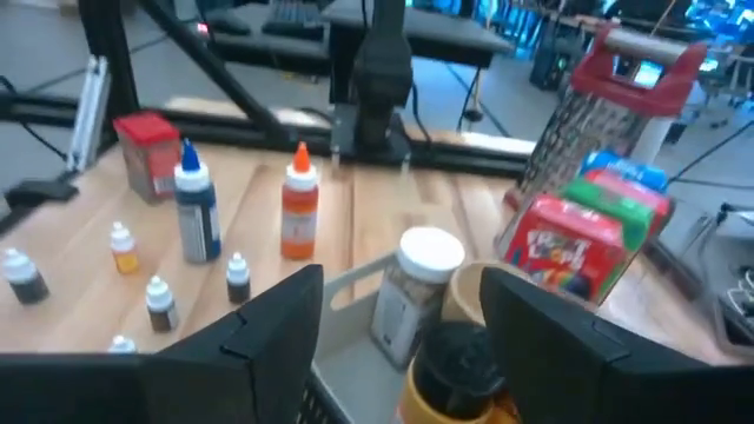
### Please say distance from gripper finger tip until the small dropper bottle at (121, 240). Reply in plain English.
From the end effector fingertips to the small dropper bottle at (121, 240) it is 31 centimeters.

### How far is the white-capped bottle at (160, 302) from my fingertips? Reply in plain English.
From the end effector fingertips to the white-capped bottle at (160, 302) it is 25 centimeters.

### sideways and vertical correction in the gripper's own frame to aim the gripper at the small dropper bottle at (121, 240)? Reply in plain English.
To center the small dropper bottle at (121, 240) on the tool axis, the gripper moves 23 centimeters left and 8 centimeters down.

